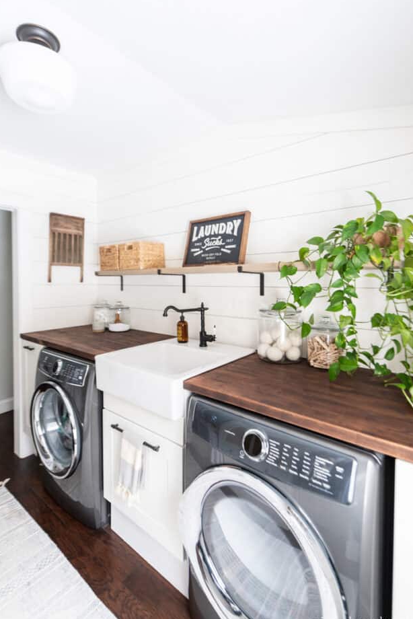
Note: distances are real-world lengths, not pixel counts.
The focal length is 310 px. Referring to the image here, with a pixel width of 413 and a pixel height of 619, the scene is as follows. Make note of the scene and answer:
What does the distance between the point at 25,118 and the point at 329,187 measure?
5.66 feet

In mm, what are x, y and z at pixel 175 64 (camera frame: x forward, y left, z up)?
(1299, 135, 1051)

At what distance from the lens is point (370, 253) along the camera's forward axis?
3.55ft

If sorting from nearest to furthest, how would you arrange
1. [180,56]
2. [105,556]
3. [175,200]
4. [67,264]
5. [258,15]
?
[258,15] → [180,56] → [105,556] → [175,200] → [67,264]

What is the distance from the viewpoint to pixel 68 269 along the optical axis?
105 inches

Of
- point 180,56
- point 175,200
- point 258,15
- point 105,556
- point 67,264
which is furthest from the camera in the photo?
point 67,264

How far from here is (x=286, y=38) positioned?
107 cm

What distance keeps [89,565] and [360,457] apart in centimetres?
152

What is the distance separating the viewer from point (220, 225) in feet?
6.22

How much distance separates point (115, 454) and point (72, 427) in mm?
333

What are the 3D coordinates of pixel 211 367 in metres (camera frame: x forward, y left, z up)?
(1.42, -0.02, -0.26)

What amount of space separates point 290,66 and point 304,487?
1471 millimetres

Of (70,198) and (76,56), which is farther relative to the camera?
(70,198)

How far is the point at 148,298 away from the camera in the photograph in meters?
2.41

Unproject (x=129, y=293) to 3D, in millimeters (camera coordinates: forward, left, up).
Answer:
(2569, 638, 141)

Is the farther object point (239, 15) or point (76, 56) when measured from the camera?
point (76, 56)

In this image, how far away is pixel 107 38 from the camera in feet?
3.83

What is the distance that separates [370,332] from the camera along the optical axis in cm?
142

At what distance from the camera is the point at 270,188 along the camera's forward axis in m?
1.71

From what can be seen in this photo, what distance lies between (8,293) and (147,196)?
1.88m

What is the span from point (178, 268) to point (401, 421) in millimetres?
1330

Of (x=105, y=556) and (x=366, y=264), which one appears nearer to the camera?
(x=366, y=264)

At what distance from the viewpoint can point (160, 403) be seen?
127 centimetres
